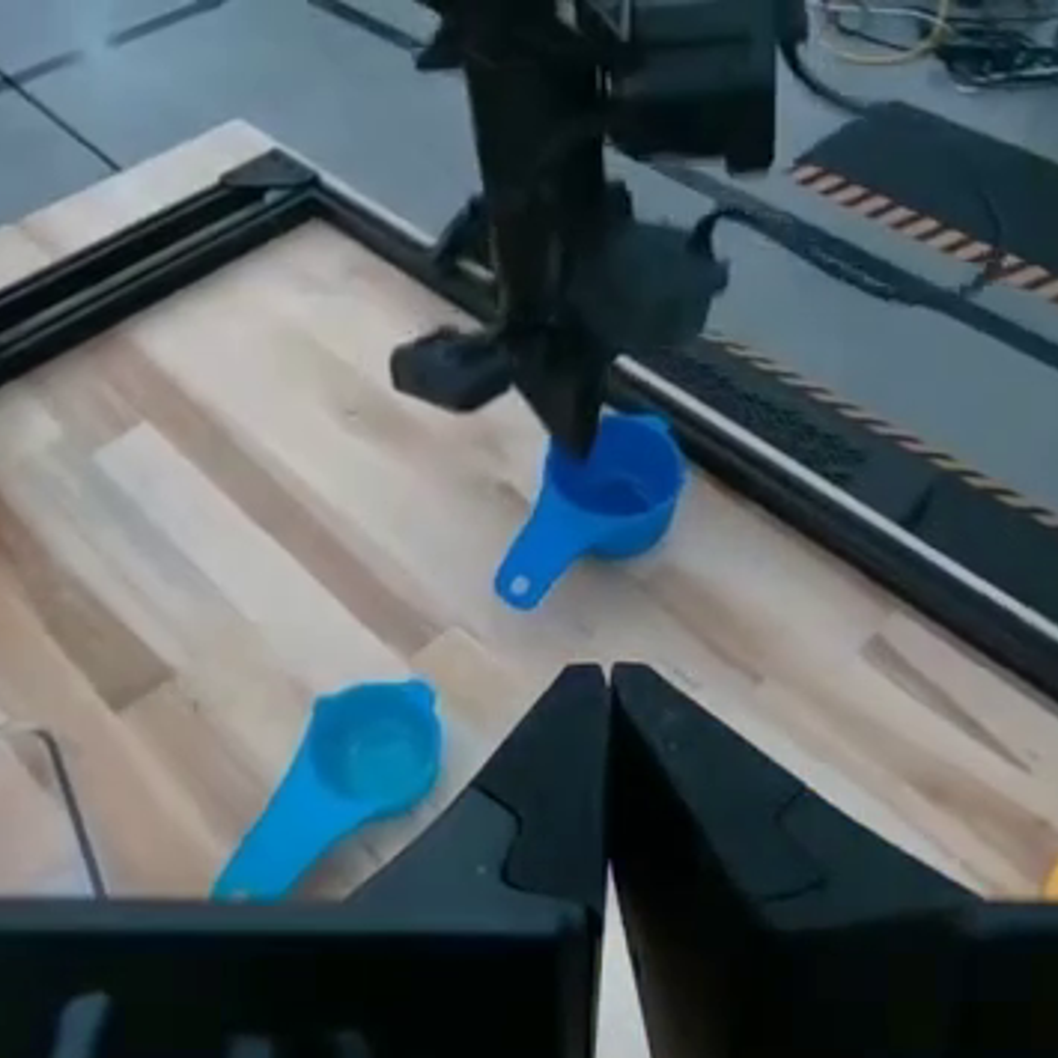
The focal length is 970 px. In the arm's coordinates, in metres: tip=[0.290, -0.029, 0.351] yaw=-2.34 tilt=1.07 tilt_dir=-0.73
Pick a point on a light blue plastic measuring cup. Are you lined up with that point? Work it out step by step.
Light blue plastic measuring cup: pixel (365, 770)
Spot straight below the gripper: below the picture
Error right in the picture: about -0.110 m
Error up in the picture: about 0.169 m
Picture right, in the arm's axes = (cos(yaw), sin(yaw)) = (cos(-2.34), sin(-2.34)) = (-0.696, -0.718)
Picture up, in the arm's axes = (-sin(yaw), cos(yaw)) = (0.718, -0.696)
Move = error right * picture right + error up * picture up = -0.110 * (-0.696, -0.718) + 0.169 * (0.718, -0.696) = (0.198, -0.039) m
Goal = tip + move = (0.290, -0.029) + (0.198, -0.039) = (0.488, -0.068) m
Distance to move = sqrt(0.198^2 + (-0.039)^2) = 0.202 m
Lined up (within 0.02 m)? 0.202 >= 0.02, so no
